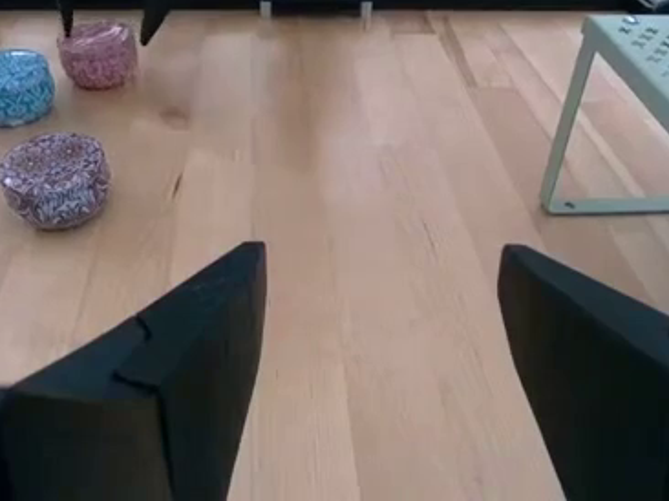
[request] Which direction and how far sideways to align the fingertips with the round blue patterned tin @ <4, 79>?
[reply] 257 mm to the left
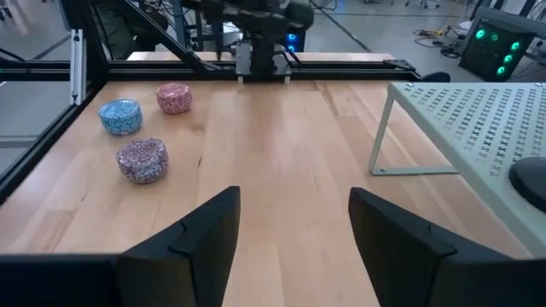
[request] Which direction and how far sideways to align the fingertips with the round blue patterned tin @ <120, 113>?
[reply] 252 mm to the left
